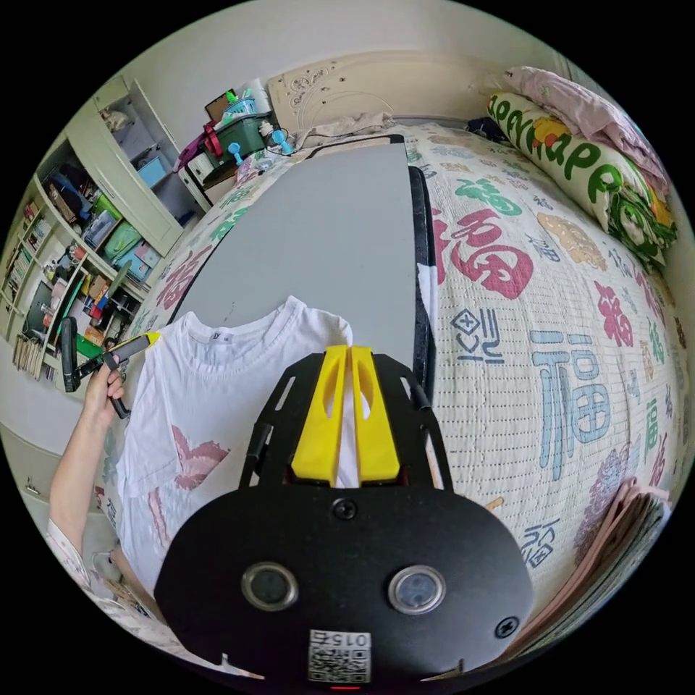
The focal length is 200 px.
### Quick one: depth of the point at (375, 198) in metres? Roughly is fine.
0.38 m or so.

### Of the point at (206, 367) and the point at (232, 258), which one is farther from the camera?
I'd go with the point at (232, 258).

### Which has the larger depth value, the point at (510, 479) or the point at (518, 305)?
The point at (518, 305).

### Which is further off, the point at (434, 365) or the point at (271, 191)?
The point at (271, 191) is further.

